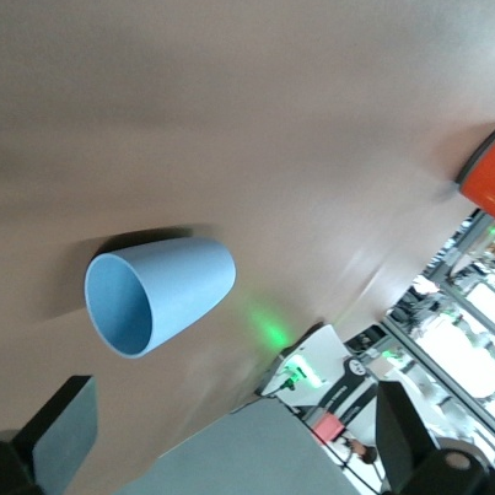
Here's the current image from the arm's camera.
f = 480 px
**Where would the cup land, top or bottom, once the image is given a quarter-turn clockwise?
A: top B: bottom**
A

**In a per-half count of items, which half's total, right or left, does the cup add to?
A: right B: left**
B

